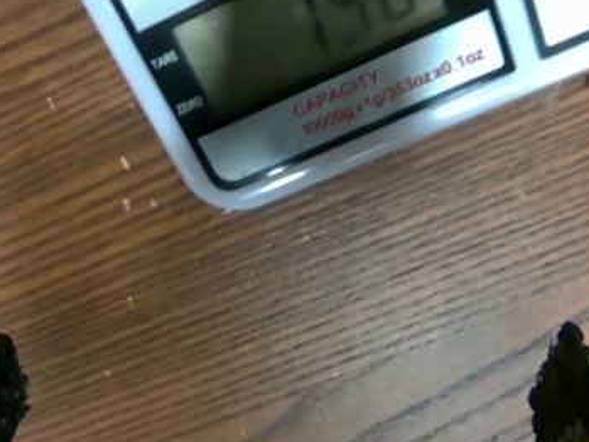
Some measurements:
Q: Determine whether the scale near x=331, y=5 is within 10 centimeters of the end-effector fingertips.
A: Yes
